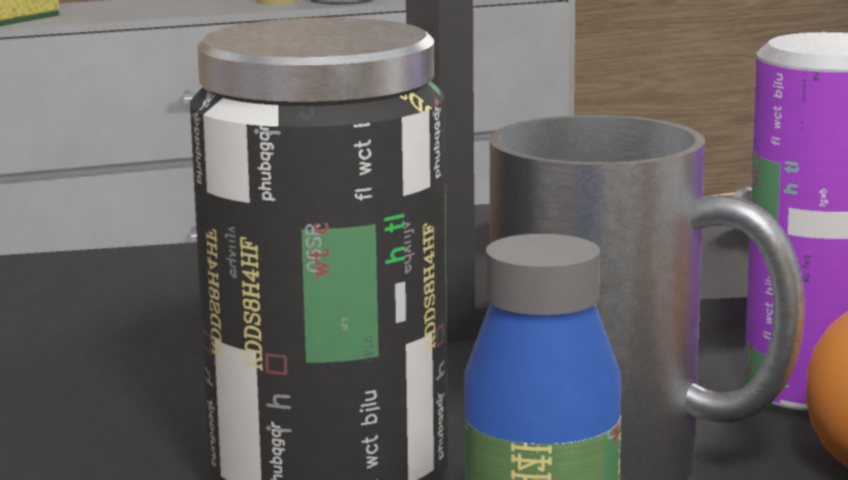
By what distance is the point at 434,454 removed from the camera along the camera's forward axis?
599 mm

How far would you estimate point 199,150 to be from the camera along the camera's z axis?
0.571 meters

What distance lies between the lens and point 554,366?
0.472 metres

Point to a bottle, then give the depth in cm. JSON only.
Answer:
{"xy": [542, 367], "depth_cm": 47.2}

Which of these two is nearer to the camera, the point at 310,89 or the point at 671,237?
the point at 310,89

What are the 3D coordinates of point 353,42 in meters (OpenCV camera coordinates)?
(-0.022, -0.061, 0.567)

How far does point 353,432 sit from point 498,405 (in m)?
0.109

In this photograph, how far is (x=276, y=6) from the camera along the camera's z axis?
2.127 m

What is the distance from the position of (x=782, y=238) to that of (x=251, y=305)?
0.169 meters

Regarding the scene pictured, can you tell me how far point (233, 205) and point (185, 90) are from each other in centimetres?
153.2

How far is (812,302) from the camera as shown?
0.652m

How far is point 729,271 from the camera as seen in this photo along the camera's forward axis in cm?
79.3

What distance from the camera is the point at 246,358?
574 millimetres

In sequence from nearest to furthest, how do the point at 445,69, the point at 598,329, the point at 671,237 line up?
the point at 598,329 → the point at 671,237 → the point at 445,69

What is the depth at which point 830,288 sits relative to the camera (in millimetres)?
649

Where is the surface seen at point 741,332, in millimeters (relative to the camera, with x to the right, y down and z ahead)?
(132, 38, 758)

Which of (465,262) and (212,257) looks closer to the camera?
(212,257)
